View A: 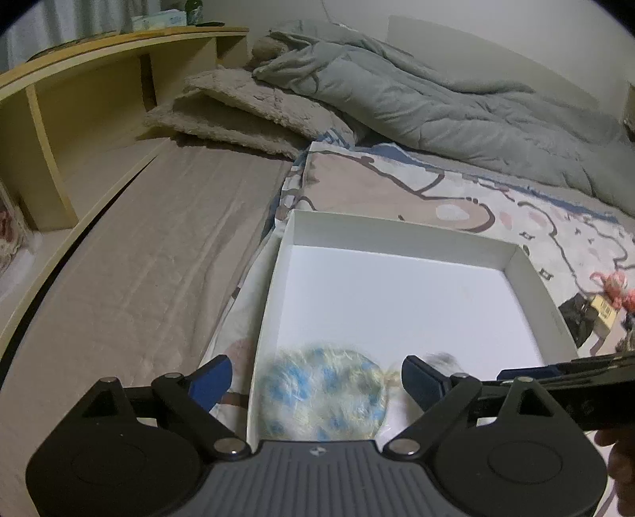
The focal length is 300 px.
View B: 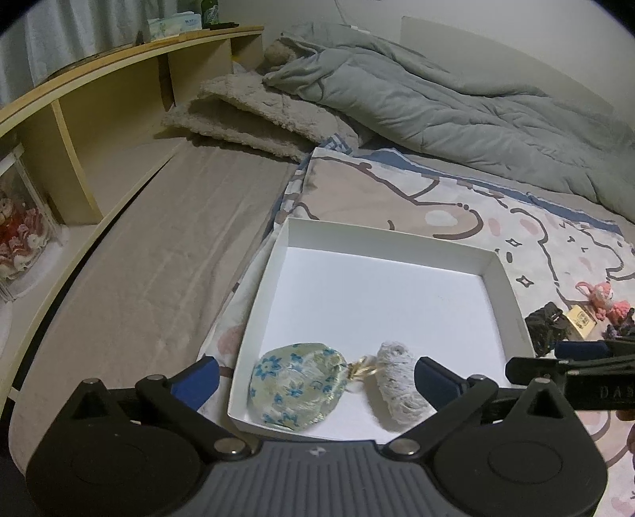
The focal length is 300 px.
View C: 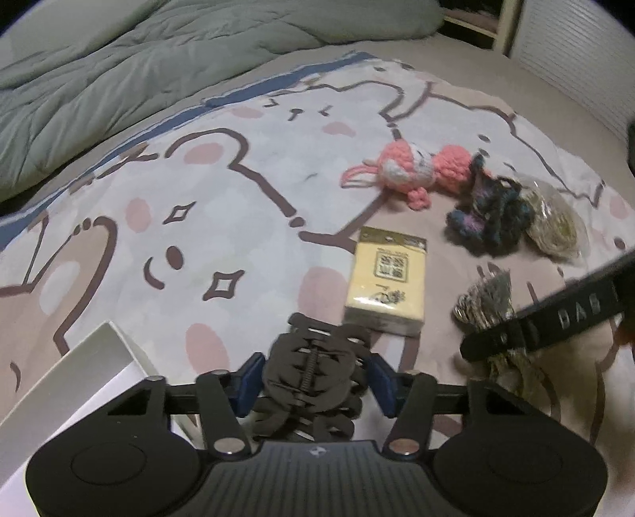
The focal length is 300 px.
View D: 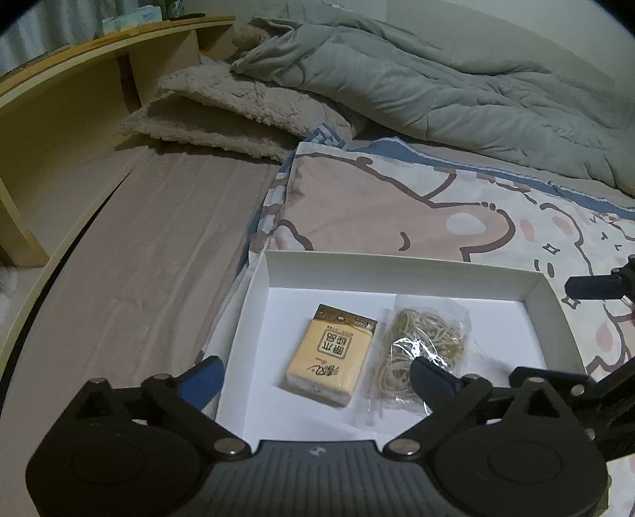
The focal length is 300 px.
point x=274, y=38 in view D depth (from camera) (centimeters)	39
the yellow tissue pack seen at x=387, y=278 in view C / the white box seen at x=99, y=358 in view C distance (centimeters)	21
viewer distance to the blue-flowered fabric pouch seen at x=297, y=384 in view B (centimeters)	26
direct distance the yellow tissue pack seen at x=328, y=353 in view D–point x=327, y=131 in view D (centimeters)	42
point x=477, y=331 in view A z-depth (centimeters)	29
